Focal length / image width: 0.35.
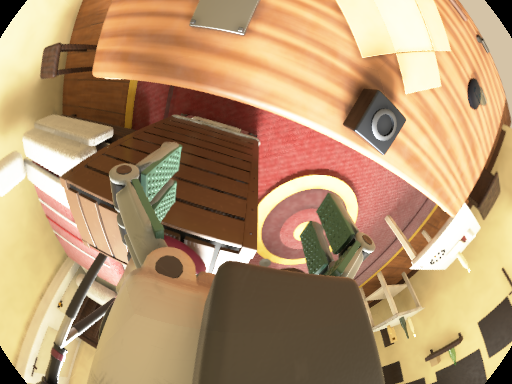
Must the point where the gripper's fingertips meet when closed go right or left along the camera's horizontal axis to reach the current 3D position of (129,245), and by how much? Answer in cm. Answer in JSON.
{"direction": "left", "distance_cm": 6.3}

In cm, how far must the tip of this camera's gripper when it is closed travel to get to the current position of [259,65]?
21.2

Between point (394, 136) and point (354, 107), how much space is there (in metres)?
0.08

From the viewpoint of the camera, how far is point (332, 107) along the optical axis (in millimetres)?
253

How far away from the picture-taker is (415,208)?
1.33 m

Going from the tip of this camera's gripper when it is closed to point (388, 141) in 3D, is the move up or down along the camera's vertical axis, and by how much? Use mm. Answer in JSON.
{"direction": "up", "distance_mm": 86}

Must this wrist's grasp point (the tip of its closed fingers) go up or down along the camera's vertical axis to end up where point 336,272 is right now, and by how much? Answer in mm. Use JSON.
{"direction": "down", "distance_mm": 31}

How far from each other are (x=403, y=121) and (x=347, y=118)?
0.10m

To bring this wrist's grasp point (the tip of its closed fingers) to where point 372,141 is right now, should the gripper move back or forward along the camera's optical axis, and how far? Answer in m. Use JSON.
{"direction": "forward", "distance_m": 0.096}

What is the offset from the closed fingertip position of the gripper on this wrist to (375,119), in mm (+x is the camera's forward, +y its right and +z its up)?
(73, 181, 110)

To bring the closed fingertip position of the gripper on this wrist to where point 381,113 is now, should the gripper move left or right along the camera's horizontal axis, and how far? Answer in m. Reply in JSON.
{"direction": "right", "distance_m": 0.190}

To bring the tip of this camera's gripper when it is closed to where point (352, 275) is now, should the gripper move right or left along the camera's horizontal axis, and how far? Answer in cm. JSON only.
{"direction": "right", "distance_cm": 5.2}

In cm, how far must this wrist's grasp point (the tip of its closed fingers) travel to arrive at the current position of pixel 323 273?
7.9

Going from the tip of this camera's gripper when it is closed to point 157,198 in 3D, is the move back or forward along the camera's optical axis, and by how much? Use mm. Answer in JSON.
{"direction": "back", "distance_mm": 31}

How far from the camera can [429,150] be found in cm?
27.2

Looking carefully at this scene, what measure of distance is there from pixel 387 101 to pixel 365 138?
2.83 inches

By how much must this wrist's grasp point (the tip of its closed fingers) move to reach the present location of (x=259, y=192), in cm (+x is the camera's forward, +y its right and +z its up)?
(113.2, 3.0, 0.0)

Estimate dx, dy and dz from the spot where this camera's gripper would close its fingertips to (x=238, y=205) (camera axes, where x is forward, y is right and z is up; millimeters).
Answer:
(279, -35, -28)

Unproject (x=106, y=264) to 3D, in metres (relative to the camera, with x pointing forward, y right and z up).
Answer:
(0.934, -1.111, -0.539)

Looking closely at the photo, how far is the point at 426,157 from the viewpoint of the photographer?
28.2cm
